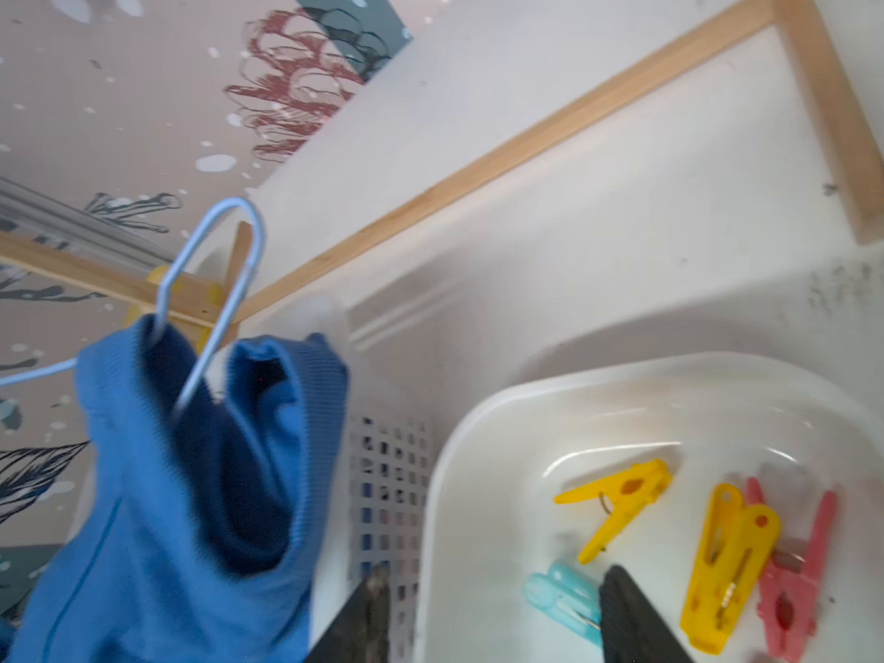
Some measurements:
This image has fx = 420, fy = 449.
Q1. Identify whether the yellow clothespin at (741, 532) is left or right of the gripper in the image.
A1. right

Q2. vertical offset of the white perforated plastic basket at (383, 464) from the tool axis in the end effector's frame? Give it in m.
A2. down by 0.056

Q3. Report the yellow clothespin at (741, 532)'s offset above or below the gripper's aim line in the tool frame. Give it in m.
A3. down by 0.037

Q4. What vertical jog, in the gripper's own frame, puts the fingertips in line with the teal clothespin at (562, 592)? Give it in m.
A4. down by 0.079

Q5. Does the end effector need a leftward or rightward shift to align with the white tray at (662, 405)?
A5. right

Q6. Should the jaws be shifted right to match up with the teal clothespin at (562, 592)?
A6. yes

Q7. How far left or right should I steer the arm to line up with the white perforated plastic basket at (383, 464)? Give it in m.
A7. left by 0.056

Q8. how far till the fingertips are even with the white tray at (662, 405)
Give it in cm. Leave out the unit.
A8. 7.2

